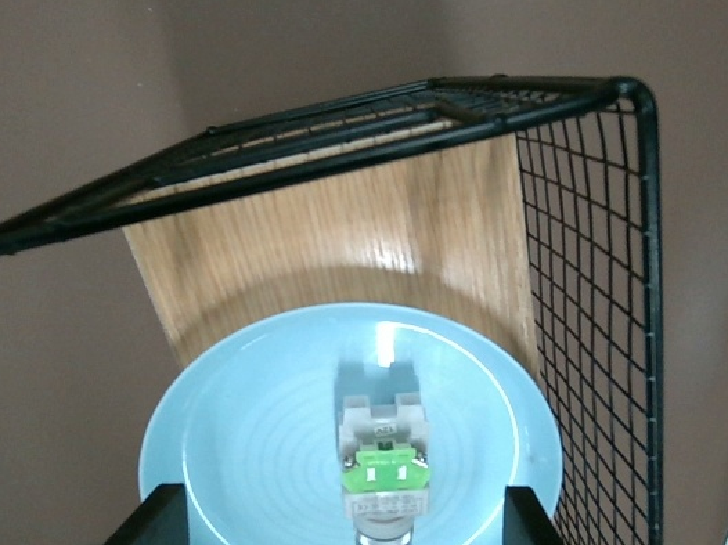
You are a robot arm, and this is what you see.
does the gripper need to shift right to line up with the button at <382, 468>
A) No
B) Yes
B
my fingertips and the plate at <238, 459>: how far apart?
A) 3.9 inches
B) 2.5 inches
A
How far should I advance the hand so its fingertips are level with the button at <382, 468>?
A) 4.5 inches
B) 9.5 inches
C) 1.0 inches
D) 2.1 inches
D
